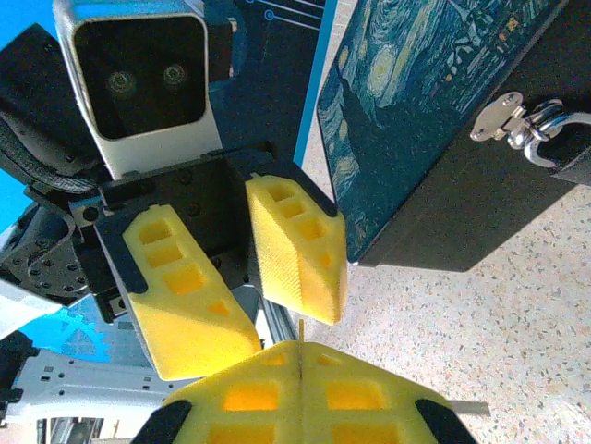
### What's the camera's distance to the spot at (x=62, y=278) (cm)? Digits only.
23.9

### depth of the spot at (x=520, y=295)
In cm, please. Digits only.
20.5

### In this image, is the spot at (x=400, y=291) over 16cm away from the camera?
yes

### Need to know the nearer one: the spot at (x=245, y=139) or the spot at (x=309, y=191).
spot at (x=309, y=191)

